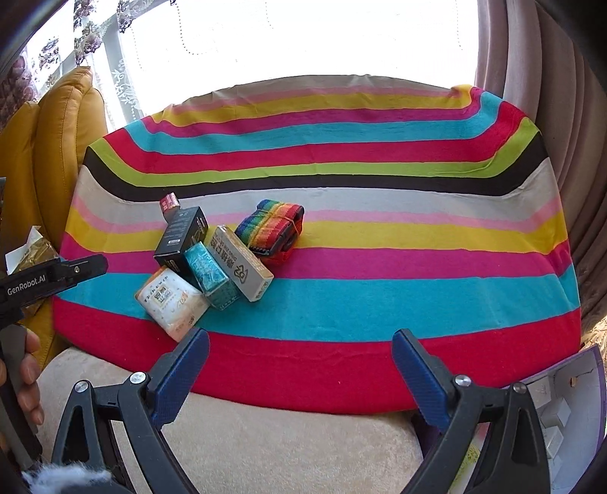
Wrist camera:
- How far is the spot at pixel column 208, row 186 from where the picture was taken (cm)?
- 38.8 cm.
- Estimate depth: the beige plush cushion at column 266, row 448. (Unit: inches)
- 4.3 in.
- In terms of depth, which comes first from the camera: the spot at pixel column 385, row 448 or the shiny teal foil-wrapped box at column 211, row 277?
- The spot at pixel column 385, row 448.
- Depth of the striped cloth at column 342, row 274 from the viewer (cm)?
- 23.1 cm.
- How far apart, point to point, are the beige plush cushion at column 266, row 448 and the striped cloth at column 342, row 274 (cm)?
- 17.1 cm.
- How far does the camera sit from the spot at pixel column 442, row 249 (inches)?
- 9.3 in.
